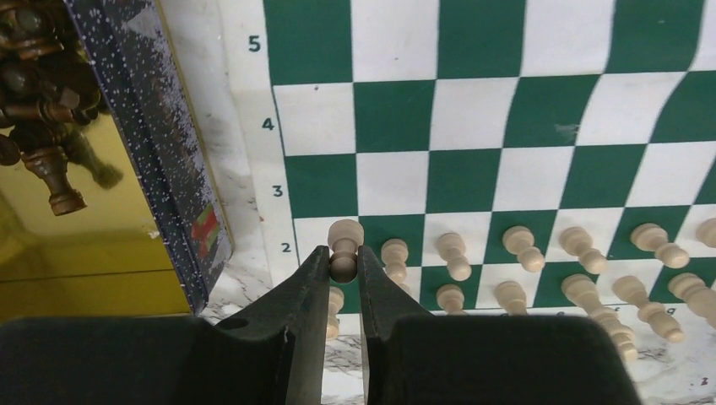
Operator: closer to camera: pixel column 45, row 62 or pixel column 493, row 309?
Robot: Pixel column 45, row 62.
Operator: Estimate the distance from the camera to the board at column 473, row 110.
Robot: 17.4 centimeters.
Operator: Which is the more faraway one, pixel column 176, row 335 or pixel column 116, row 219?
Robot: Pixel column 116, row 219.
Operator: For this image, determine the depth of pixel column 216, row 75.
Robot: 16.8 centimeters.
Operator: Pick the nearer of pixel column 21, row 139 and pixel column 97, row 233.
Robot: Pixel column 21, row 139.
